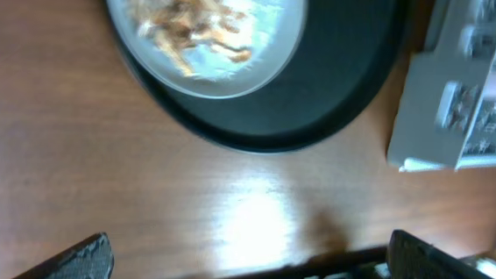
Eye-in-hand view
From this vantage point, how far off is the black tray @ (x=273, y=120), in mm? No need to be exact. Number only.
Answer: 348
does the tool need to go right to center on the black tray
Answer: yes
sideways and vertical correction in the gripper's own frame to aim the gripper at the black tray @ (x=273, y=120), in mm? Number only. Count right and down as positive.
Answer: [26, 52]
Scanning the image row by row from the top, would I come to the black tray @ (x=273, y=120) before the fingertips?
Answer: yes
